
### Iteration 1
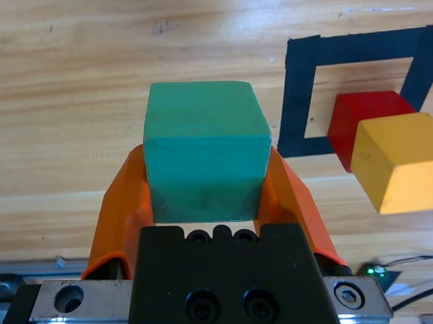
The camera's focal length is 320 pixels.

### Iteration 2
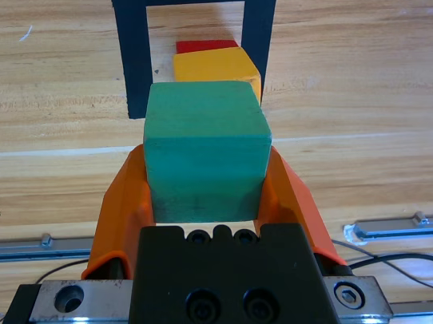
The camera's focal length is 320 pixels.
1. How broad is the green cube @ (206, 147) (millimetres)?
Around 40 millimetres across.
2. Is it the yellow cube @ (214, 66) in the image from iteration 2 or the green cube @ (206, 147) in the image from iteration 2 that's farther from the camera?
The more distant is the yellow cube.
